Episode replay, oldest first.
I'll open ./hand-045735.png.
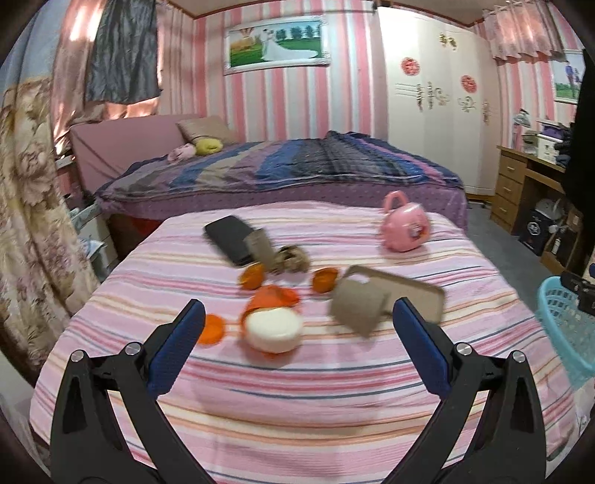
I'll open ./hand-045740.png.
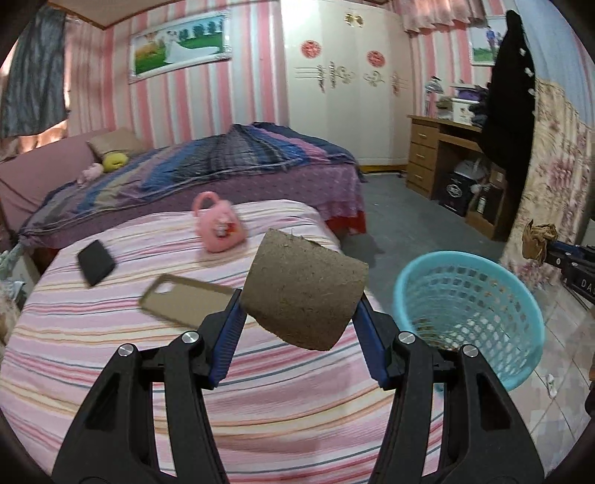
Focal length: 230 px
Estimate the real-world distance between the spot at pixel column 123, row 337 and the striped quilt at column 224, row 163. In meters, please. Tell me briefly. Just about 0.85 m.
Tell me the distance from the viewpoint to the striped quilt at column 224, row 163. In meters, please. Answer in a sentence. I'd say 0.93 m.
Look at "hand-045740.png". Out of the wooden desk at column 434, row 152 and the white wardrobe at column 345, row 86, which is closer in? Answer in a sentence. The nearer one is the wooden desk.
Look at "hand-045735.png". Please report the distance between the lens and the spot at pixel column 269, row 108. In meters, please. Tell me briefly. About 2.54 m.
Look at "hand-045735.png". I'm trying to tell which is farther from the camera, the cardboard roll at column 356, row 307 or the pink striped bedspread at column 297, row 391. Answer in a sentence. The cardboard roll is deeper.
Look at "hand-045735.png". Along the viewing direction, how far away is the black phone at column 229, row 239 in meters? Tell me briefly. 0.41 m.
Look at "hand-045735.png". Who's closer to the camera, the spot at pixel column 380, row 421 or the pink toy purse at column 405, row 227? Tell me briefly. The spot at pixel column 380, row 421.
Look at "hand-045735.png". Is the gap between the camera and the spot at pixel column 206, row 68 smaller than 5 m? yes
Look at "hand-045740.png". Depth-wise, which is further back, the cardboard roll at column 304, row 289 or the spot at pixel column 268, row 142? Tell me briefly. the spot at pixel column 268, row 142
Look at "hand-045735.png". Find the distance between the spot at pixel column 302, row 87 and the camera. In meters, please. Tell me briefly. Around 2.38 m.
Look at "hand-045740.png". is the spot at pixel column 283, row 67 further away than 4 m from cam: no
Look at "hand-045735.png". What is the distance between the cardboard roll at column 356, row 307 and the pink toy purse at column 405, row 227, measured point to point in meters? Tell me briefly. Around 0.19 m, point to point.
